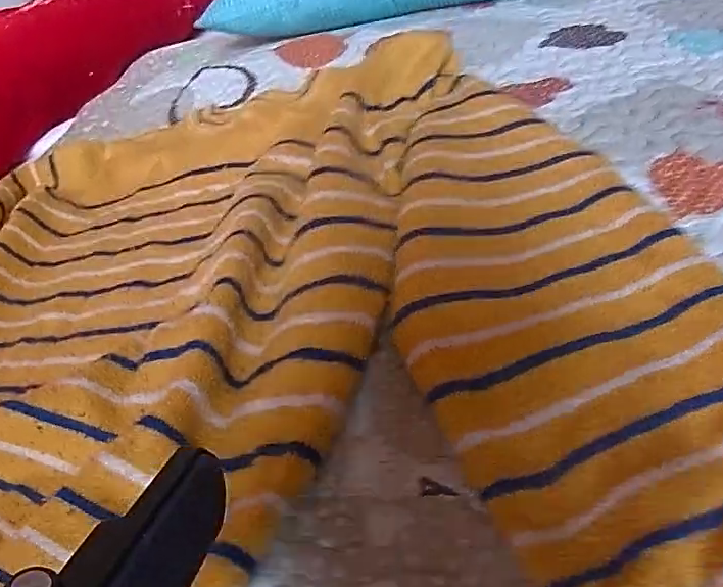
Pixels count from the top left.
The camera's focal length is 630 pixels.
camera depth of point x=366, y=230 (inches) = 11.5
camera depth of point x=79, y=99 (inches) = 31.0
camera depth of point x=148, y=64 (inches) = 33.0
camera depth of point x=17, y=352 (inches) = 13.3
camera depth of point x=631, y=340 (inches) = 8.1
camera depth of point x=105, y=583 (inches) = 2.9
